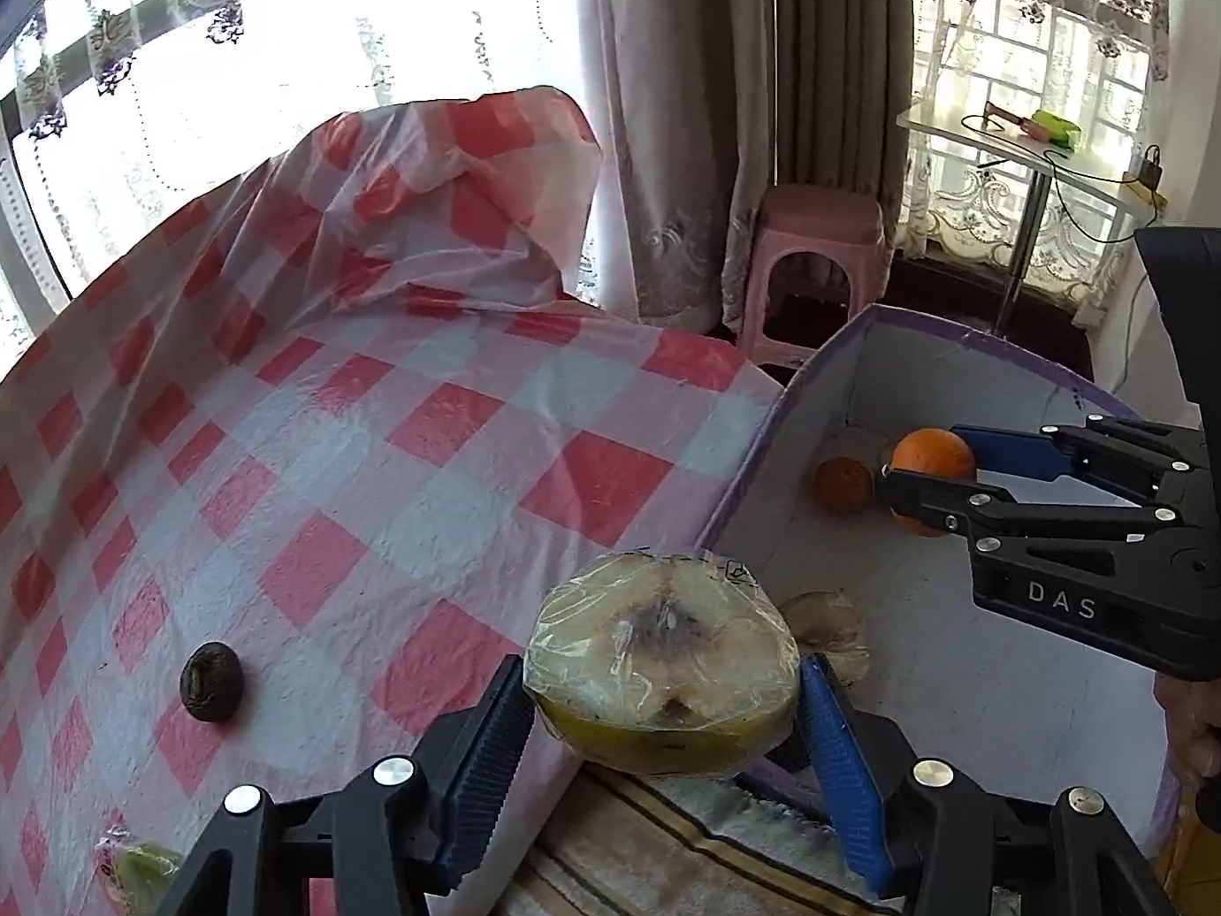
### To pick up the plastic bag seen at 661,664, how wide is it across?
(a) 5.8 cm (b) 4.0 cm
a

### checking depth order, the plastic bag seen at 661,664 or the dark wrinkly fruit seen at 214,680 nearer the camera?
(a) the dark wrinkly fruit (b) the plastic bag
b

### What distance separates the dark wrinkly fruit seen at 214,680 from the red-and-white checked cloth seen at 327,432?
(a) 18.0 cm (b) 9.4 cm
a

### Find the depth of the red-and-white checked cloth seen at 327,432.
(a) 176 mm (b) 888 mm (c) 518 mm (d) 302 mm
d

